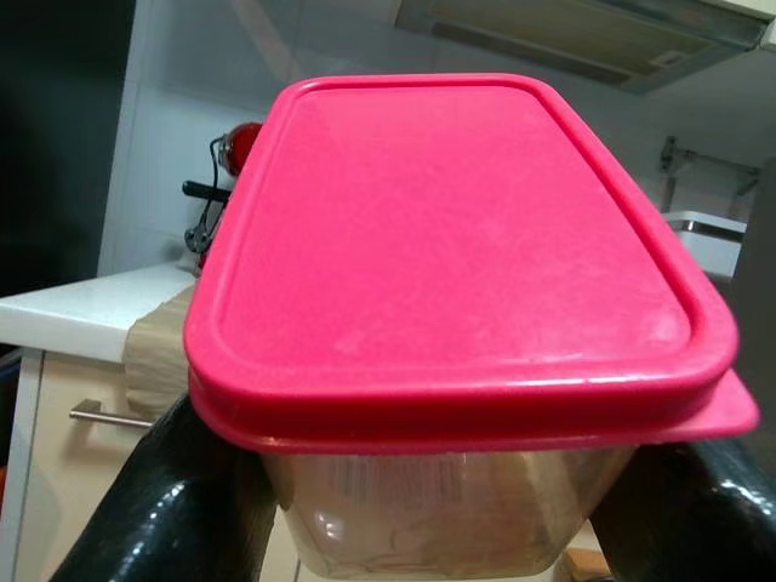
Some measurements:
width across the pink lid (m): 0.059
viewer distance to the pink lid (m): 0.062
